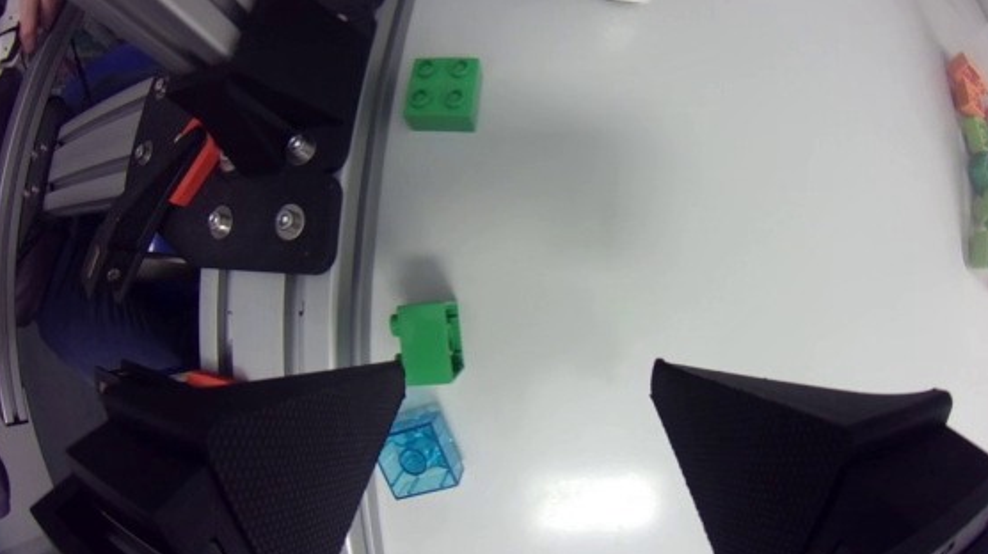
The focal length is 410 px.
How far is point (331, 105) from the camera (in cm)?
12.9
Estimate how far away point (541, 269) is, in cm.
18.2
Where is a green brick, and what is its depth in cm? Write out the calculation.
Pixel: (425, 341)
Edges: (422, 302), (431, 385)
Apparent span = √((431 − 422)² + (385 − 302)²) = 83 px
Actual span ≈ 3.2 cm
Depth = focal length × actual span ÷ apparent span = 410 × 3.2 ÷ 83 = 15.8 cm
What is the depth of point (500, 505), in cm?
17.4
